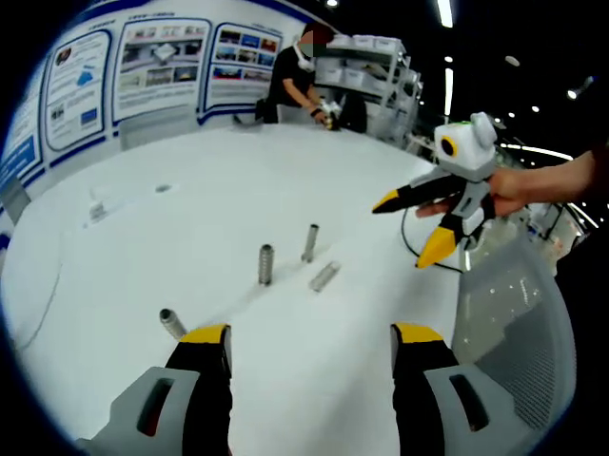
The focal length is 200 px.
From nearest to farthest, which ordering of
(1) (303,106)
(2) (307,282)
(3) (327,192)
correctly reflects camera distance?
1. (2) (307,282)
2. (3) (327,192)
3. (1) (303,106)

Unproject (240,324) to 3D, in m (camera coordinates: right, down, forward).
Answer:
(-0.070, 0.095, 0.186)

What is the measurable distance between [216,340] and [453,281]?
37.4cm

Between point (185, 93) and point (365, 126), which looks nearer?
point (185, 93)

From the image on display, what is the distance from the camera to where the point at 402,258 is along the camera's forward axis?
1.042 feet

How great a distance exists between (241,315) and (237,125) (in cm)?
93.6

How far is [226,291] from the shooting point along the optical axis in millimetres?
215

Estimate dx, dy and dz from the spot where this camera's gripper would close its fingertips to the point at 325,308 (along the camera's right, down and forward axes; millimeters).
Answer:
(17, 29, 108)

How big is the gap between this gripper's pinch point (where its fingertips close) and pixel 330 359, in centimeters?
9.1

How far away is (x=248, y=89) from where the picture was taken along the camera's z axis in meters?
1.92

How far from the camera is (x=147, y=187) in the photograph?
1.166 ft

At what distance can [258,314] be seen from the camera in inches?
7.90

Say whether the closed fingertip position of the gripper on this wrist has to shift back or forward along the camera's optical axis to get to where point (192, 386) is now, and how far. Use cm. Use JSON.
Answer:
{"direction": "back", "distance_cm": 7.1}

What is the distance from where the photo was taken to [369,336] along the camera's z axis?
0.653 feet

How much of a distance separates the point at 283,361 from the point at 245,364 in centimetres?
3.7

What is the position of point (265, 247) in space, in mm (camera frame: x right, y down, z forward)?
(-44, 15, 207)

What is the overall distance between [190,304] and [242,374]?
0.318 ft

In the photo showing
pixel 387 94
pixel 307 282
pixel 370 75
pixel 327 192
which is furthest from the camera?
pixel 370 75

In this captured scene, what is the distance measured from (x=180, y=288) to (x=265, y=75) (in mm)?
2718

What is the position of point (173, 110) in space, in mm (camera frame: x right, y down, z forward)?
(-651, -593, 685)

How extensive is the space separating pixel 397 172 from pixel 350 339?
0.75 m

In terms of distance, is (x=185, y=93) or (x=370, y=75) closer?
(x=185, y=93)

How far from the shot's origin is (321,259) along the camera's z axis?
0.939 ft

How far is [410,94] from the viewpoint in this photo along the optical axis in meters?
2.36

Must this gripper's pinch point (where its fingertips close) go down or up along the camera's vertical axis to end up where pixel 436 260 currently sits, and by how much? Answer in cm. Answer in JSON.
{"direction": "up", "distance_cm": 3.2}

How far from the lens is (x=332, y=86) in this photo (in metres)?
2.03

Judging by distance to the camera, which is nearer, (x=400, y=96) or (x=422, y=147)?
(x=400, y=96)
